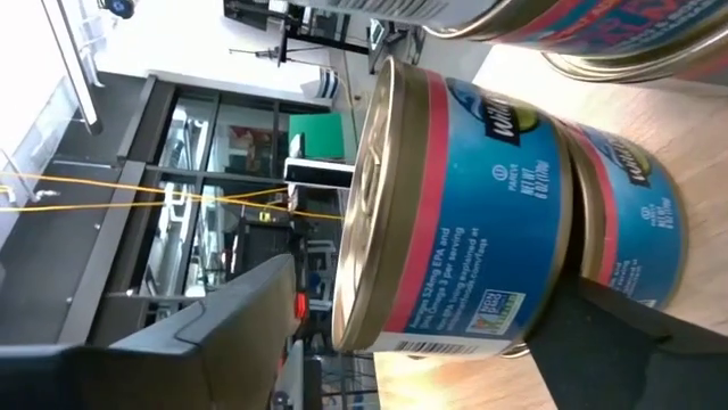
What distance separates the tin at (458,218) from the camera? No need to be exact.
about 76 mm
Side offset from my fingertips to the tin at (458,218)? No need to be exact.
8 mm to the right
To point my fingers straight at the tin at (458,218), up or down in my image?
up
